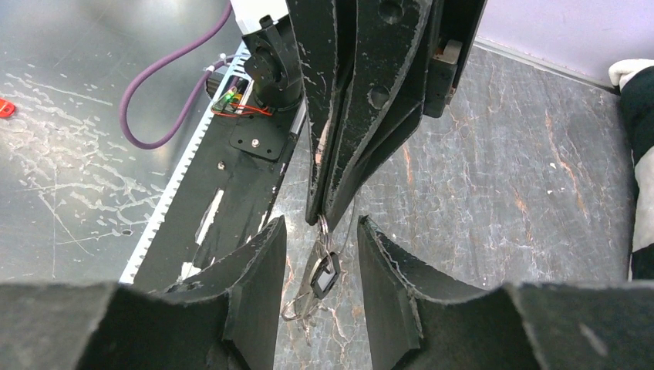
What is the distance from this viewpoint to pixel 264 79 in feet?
1.22

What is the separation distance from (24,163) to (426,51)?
48.1 centimetres

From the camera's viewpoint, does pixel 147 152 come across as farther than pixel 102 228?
Yes

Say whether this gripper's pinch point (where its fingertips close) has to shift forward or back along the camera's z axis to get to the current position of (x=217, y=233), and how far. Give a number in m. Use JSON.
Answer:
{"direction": "forward", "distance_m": 0.252}

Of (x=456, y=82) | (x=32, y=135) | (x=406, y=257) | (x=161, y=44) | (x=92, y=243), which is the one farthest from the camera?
(x=161, y=44)

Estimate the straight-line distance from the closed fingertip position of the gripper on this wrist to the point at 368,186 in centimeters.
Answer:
30.8

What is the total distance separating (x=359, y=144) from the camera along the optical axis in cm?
13.8

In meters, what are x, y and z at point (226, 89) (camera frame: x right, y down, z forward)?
(-0.140, -0.138, 0.471)

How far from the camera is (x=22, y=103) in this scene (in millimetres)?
418

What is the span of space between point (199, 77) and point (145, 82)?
7.1cm

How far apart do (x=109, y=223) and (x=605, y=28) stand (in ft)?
2.66

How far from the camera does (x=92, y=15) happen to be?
18.80 inches

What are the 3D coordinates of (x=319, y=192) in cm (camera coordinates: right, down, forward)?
(-0.3, 0.3, 16.0)

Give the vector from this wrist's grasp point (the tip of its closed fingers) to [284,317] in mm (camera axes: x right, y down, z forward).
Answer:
(-45, 134, 232)

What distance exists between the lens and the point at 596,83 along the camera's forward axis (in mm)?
600

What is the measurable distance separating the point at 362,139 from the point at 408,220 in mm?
328

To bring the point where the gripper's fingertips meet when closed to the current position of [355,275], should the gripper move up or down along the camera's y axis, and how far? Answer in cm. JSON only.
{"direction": "down", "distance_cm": 9.3}

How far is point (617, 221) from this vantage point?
19.27 inches

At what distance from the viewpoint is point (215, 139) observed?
0.44 metres

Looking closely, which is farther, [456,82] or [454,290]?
[456,82]

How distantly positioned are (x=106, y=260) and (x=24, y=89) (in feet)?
0.84

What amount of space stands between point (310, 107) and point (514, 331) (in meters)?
0.12

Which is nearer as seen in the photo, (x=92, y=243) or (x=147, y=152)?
(x=92, y=243)

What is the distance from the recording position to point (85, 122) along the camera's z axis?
422 millimetres

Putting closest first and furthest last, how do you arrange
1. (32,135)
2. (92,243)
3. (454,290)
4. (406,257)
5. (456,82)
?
(454,290), (406,257), (456,82), (92,243), (32,135)

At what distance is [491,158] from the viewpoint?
496 mm

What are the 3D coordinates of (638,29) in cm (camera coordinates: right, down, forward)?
(51.7, -25.9, 55.0)
